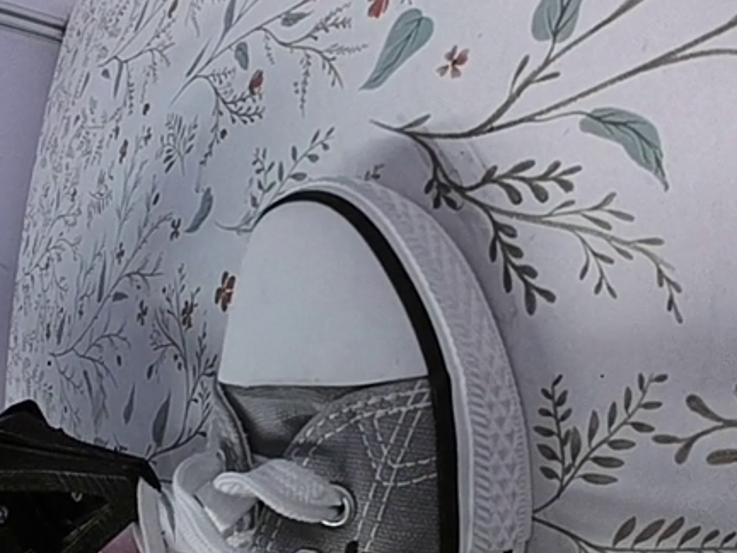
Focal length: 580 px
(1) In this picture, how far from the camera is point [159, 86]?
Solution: about 34.1 cm
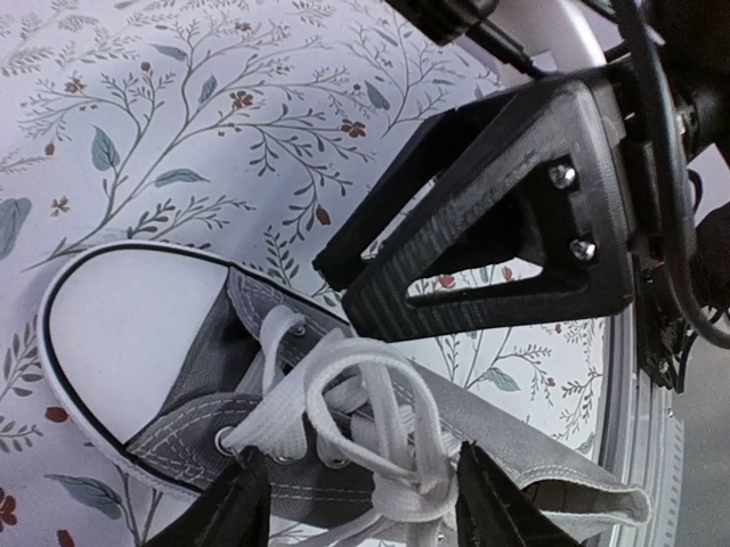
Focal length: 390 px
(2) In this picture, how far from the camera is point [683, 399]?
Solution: about 30.5 cm
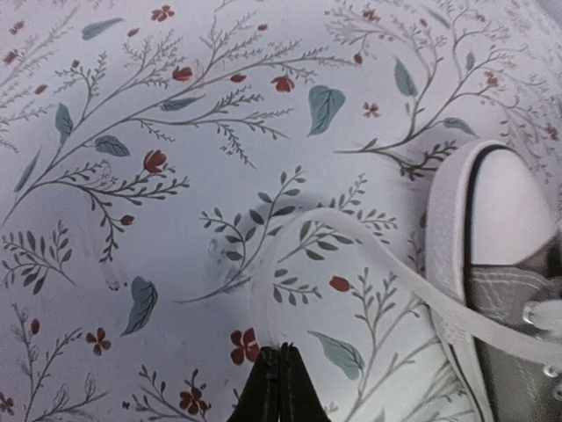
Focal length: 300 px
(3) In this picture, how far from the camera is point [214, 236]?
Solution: about 12.7 cm
